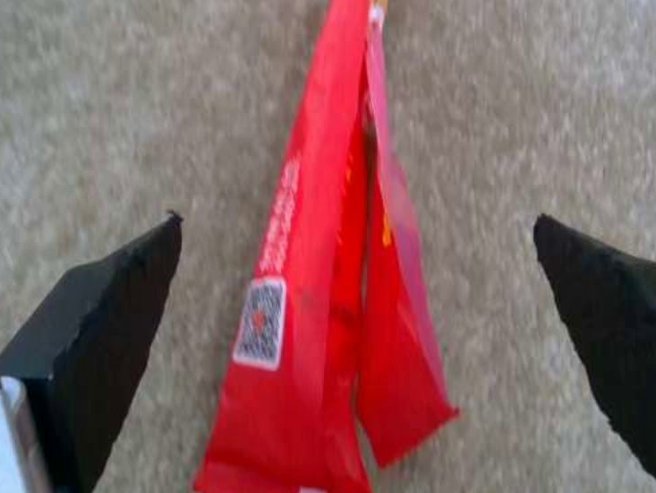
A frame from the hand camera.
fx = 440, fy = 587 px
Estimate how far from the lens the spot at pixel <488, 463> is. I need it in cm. 16.3
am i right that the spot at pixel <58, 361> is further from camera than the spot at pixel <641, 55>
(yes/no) no
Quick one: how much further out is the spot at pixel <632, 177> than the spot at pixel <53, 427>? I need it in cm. 14.6
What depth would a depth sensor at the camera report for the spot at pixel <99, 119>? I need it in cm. 18.6
